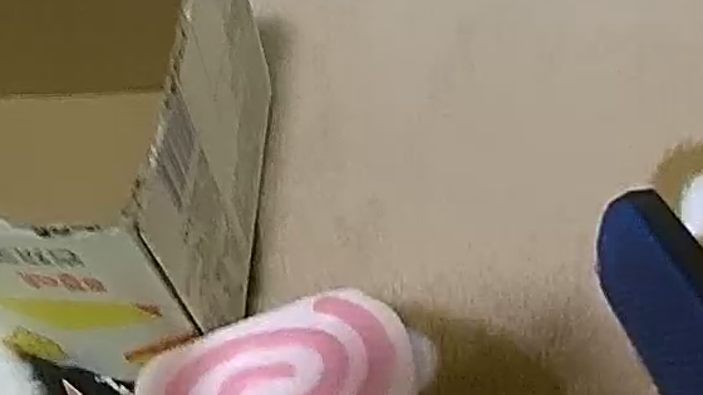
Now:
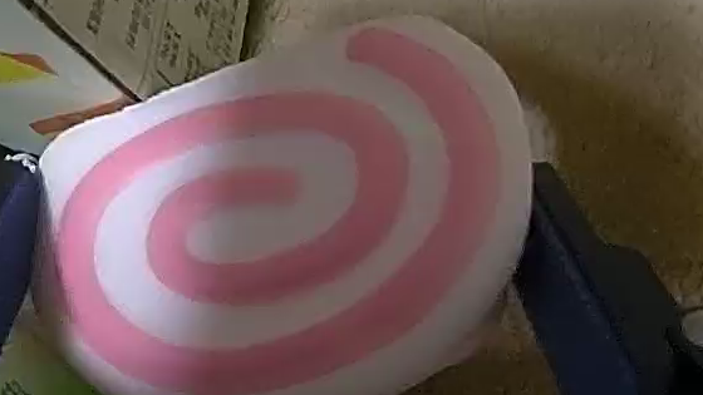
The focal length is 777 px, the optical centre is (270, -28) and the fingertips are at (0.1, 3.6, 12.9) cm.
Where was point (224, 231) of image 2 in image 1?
out of view
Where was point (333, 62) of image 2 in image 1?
[307, 313]
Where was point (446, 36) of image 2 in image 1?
[369, 301]
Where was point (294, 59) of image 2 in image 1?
[286, 313]
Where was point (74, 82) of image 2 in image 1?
[172, 324]
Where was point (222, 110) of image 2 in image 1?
[253, 337]
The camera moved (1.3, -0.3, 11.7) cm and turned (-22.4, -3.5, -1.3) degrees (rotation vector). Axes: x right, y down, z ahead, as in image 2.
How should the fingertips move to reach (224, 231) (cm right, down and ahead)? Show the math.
Match in image 1: out of view, so can't triangulate
Estimated depth ≈ 10.1 cm
Right of the camera = (x - centre x) × depth / focal length = (224 - 270) × 10.1 / 777 = -0.6 cm
Down from the camera = (y - centre y) × depth / focal length = (231 - (-28)) × 10.1 / 777 = 3.4 cm
From the fingertips = (right, down, depth) - fingertips = (-0.6, 3.4, 10.1) - (0.1, 3.6, 12.9) = (-0.7, -0.2, -2.8) cm
Between the fingers? maybe
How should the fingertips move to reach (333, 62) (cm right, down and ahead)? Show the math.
Match in image 1: (307, 313)
Lens distortion: too large to triangulate
Estimated depth ≈ 11.1 cm
Right of the camera = (x - centre x) × depth / focal length = (333 - 270) × 11.1 / 777 = 0.9 cm
Down from the camera = (y - centre y) × depth / focal length = (62 - (-28)) × 11.1 / 777 = 1.3 cm
From the fingertips = (right, down, depth) - fingertips = (0.9, 1.3, 11.1) - (0.1, 3.6, 12.9) = (0.8, -2.3, -1.8) cm
Between the fingers? no
